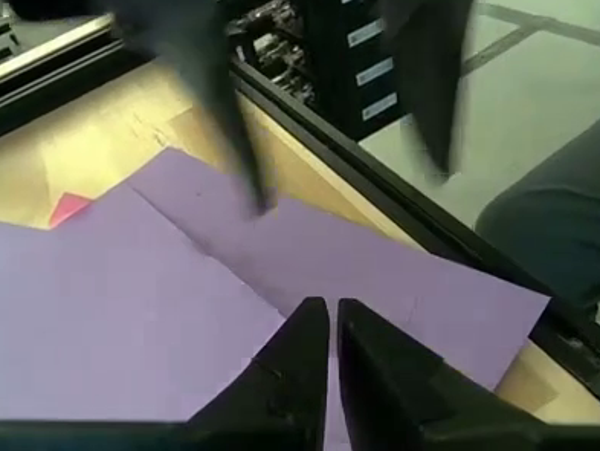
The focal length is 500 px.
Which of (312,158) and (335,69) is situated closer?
(312,158)

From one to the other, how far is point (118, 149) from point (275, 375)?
29.4 cm

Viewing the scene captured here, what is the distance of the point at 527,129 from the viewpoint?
3.585 feet

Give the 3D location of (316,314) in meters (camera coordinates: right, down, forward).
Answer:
(0.003, 0.017, 0.094)

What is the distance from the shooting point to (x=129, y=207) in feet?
0.911

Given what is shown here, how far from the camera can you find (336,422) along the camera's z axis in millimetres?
165

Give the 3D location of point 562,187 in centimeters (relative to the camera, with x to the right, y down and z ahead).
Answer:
(25.9, -3.8, 49.7)

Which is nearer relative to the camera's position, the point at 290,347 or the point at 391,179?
the point at 290,347

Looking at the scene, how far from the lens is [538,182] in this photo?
52.5cm

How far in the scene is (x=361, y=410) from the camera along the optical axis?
81 mm

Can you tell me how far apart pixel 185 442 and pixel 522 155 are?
112.6cm

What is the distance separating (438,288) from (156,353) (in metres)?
0.117

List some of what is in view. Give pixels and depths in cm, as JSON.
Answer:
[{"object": "top purple sheet", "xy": [95, 306], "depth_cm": 22.9}]

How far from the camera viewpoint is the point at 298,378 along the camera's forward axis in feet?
0.220

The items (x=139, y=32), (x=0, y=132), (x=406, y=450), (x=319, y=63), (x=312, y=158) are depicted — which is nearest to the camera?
(x=406, y=450)

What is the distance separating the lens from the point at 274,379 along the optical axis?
6.6 centimetres

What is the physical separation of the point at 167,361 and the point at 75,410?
0.132 feet

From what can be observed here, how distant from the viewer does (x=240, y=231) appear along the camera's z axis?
0.792 ft
